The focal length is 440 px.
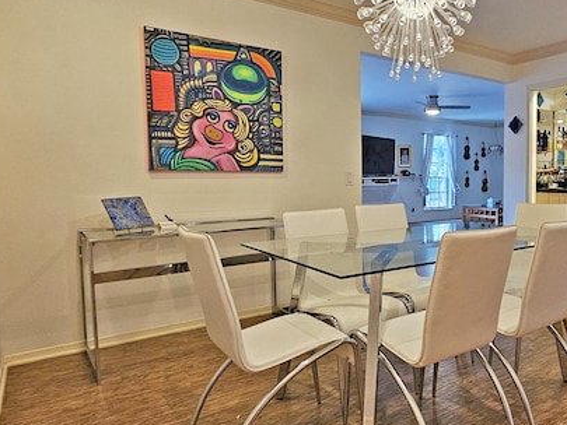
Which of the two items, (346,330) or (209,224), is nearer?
(346,330)

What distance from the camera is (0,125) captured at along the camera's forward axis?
104 inches

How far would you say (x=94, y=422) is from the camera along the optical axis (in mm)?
2077

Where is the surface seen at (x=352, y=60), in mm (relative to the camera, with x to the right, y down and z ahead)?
(586, -1286, 3663)

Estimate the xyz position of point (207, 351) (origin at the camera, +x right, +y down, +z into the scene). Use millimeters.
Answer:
(-438, 835, 2797)

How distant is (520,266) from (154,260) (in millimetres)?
2384

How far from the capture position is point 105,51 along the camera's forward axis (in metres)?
2.85

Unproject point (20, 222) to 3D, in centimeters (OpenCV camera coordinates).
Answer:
(-144, 5, 271)

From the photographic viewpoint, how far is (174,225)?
289 centimetres

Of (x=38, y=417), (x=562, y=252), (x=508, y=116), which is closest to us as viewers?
(x=562, y=252)

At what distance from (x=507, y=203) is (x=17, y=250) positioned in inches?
184

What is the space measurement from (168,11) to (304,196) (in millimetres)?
1600

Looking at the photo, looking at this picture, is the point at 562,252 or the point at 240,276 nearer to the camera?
the point at 562,252

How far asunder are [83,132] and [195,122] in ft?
2.17

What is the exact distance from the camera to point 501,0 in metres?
3.19

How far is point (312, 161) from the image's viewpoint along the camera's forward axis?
140 inches

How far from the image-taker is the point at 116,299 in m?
3.00

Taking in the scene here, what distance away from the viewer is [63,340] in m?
2.88

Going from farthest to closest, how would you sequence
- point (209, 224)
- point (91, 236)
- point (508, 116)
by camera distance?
1. point (508, 116)
2. point (209, 224)
3. point (91, 236)

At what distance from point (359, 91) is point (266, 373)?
2414 millimetres

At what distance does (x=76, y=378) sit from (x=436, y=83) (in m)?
5.21

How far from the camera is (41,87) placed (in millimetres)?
2709

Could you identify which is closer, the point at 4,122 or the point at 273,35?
the point at 4,122
